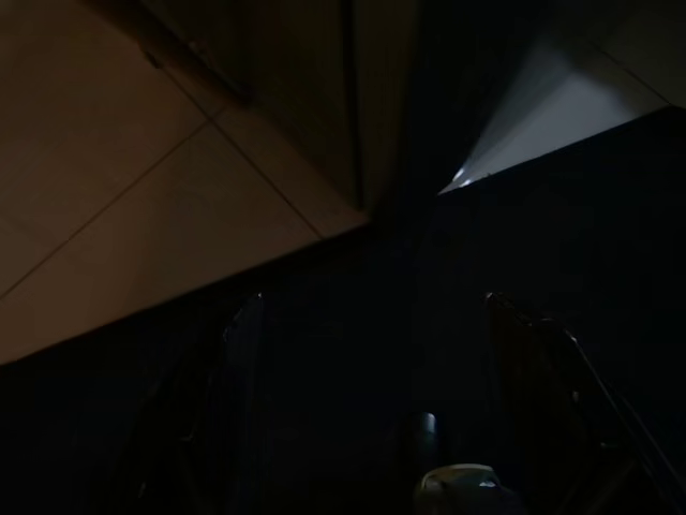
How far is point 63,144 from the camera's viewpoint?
0.776 metres

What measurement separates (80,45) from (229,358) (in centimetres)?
96.9

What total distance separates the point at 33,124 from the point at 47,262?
27.3cm

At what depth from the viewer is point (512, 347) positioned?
0.305 feet

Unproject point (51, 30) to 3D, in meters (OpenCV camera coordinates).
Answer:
(-0.574, -0.442, 0.809)

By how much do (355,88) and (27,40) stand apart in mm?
848

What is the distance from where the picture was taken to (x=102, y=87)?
0.783 metres

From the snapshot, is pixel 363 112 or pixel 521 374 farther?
pixel 363 112

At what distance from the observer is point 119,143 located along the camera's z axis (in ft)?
2.503

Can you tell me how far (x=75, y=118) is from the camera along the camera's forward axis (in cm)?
78.1

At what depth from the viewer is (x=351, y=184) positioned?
1.829 feet

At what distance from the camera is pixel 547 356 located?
0.077 meters

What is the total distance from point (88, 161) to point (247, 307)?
82.3cm

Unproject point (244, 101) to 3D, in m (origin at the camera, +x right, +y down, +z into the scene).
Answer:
(-0.176, -0.269, 0.723)

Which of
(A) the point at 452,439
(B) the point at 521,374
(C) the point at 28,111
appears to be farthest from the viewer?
(C) the point at 28,111

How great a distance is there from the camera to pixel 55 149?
77.7 centimetres

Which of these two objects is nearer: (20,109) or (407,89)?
(407,89)

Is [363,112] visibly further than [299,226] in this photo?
No

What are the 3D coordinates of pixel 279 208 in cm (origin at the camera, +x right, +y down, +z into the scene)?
(-10.9, -8.0, 68.2)

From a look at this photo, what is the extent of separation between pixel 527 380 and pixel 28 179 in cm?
94.5

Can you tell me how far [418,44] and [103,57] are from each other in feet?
2.629

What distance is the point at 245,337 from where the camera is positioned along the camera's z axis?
0.094m

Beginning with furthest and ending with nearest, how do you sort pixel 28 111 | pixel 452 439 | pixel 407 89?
pixel 28 111 > pixel 452 439 > pixel 407 89
